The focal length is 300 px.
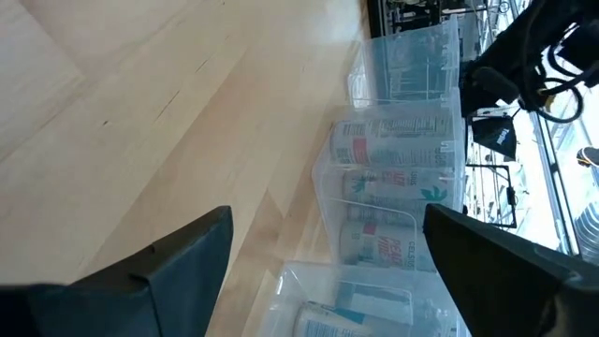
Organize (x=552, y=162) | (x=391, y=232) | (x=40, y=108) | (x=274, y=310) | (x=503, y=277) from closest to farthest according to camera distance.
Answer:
1. (x=503, y=277)
2. (x=40, y=108)
3. (x=274, y=310)
4. (x=391, y=232)
5. (x=552, y=162)

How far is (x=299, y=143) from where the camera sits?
299mm

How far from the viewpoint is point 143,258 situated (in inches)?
2.62

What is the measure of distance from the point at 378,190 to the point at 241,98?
205 millimetres

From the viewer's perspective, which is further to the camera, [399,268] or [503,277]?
[399,268]

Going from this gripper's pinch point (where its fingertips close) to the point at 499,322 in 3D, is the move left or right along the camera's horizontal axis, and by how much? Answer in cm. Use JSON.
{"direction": "right", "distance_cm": 3.9}

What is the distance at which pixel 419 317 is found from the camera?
0.214m

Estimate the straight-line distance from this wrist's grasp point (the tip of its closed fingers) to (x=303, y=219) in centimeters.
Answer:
20.9

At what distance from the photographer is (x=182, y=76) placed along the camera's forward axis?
15.8cm

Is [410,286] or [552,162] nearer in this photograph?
[410,286]

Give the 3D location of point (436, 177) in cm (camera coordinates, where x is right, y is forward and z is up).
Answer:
(13.7, 29.4, -0.8)

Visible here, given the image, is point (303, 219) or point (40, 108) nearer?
point (40, 108)

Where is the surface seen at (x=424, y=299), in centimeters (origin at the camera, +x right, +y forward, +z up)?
(9.3, 21.7, -9.3)

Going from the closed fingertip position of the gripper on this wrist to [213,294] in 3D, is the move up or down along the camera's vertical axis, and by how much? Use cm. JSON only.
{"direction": "down", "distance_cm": 1.8}

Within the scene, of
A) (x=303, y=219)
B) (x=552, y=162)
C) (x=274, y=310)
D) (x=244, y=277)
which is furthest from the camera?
(x=552, y=162)

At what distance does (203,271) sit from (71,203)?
6.7 centimetres

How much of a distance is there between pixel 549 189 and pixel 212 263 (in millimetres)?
4256

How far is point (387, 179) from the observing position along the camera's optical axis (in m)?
0.335

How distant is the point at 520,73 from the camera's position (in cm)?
41.0

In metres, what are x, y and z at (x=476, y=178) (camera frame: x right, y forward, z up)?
(2.107, 3.511, -0.106)

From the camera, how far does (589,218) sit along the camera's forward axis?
298.8cm

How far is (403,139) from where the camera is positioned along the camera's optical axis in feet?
1.081

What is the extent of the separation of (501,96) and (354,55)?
21.3 cm

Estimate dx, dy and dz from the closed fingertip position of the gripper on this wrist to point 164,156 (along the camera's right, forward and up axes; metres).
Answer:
(-0.075, 0.040, 0.025)

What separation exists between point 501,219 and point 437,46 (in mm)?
3663

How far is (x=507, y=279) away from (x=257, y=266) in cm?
18.9

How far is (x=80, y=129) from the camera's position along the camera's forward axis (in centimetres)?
11.3
